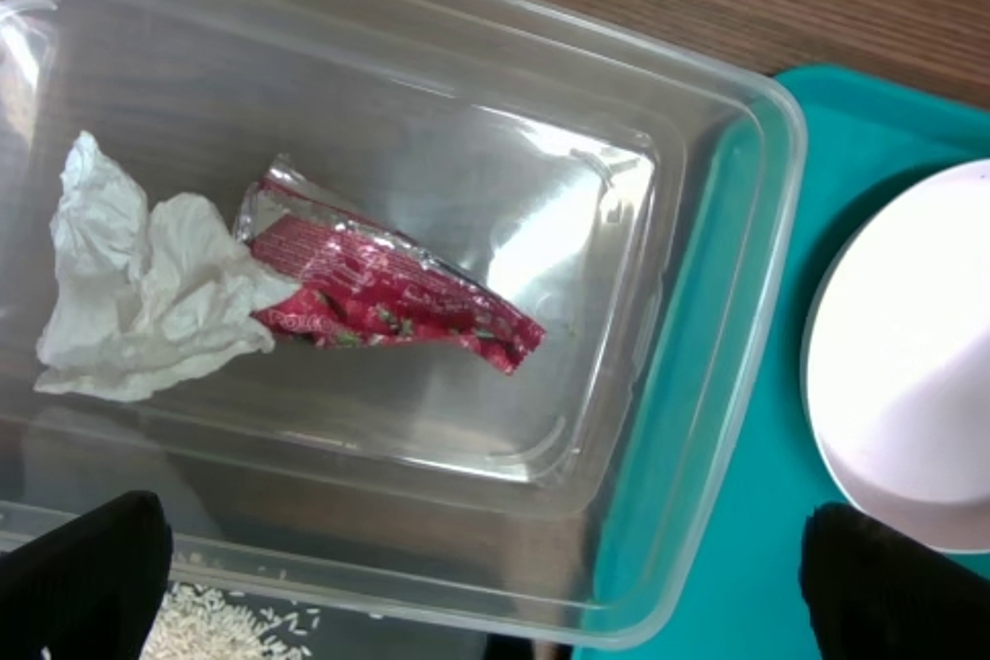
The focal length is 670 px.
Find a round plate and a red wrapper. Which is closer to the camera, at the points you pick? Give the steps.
Round plate: at (974, 330), depth ≈ 31.8 cm
Red wrapper: at (385, 295), depth ≈ 25.9 cm
Compare the depths: 25.9 < 31.8
Answer: red wrapper
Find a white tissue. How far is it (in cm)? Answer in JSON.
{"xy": [166, 285], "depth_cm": 23.8}
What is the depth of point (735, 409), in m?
0.206
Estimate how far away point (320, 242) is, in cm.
24.9
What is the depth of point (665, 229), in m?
0.302
